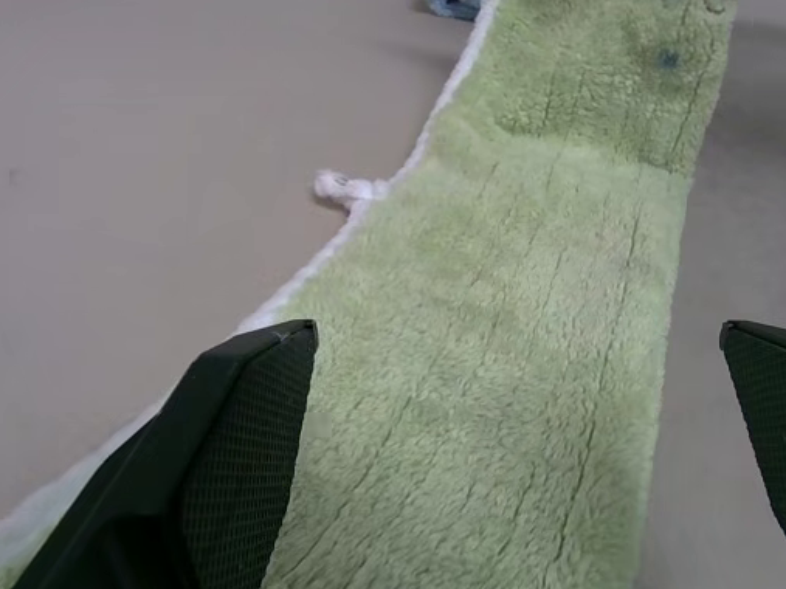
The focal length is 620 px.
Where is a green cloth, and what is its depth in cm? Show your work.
Position in the image: (492, 310)
Edges: (337, 254), (668, 321)
Apparent size = √((668 - 337)² + (321 - 254)²) = 338 px
True size ≈ 10.7 cm
Depth = focal length × true size / apparent size = 620 × 10.7 / 338 = 19.6 cm
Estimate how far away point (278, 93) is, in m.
0.312
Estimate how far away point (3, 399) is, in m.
0.163
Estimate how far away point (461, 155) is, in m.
0.247
